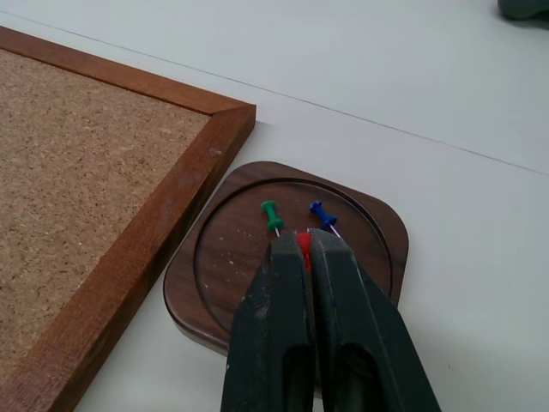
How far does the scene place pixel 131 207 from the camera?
0.486ft

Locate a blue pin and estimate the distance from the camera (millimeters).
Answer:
(322, 213), 152 millimeters

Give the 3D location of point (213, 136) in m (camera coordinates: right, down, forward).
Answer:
(-0.030, -0.036, 0.175)

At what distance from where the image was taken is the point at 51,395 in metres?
0.10

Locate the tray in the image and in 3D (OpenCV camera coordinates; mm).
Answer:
[224, 257], at (-19, 21, 138)

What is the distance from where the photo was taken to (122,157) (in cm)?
16.5

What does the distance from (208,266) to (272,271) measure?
0.07 metres

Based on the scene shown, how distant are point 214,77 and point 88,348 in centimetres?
18.2

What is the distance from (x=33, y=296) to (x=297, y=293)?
110 millimetres

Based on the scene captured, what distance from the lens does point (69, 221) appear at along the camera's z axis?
0.14 metres

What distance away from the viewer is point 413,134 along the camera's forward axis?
21.9 centimetres

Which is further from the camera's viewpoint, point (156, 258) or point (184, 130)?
point (184, 130)

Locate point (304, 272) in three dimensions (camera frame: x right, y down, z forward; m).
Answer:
(0.008, 0.014, 0.073)

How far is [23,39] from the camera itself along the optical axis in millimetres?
214

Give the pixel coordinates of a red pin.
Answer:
[303,246]

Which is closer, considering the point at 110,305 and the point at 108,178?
the point at 110,305

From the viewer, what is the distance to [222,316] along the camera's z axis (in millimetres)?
124

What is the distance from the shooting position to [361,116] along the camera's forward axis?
224mm

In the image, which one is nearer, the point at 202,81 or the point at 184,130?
the point at 184,130

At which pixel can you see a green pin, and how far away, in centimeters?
[272, 215], 14.8 centimeters

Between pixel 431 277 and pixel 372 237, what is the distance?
0.04m
